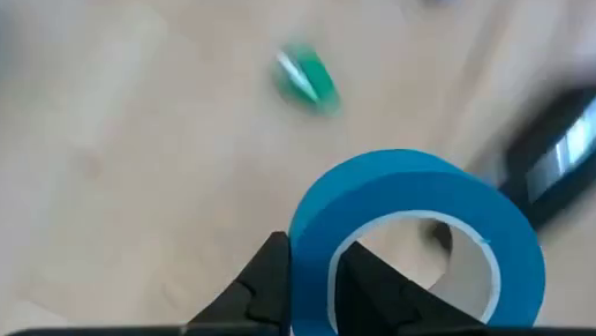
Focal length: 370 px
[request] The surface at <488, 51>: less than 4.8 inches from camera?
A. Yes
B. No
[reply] B
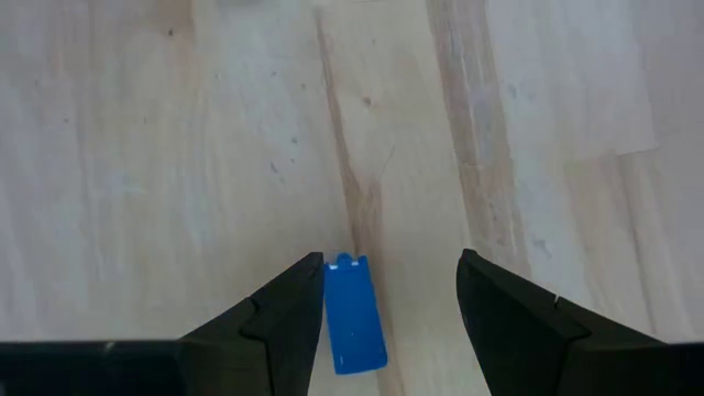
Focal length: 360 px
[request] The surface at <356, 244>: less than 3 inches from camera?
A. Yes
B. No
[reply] B
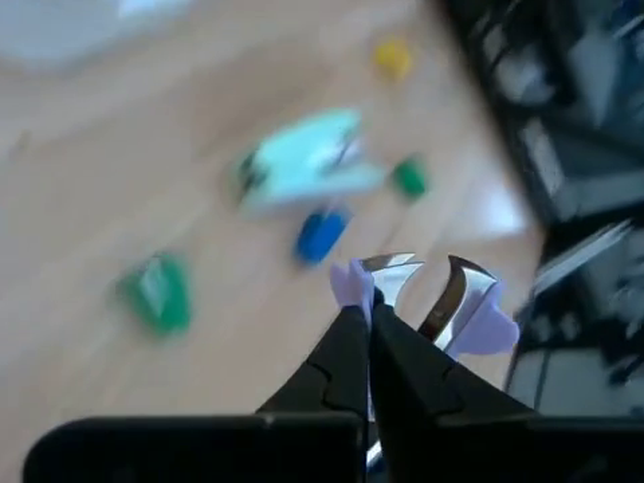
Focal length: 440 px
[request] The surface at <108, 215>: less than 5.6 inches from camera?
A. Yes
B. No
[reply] B
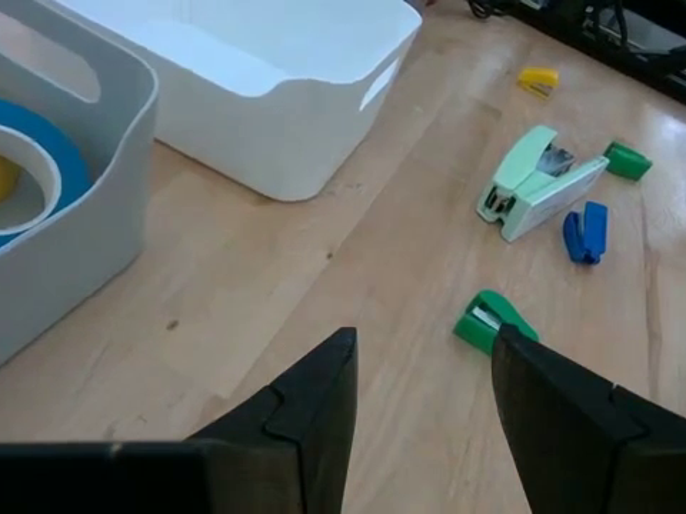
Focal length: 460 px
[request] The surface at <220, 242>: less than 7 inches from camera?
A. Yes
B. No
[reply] B
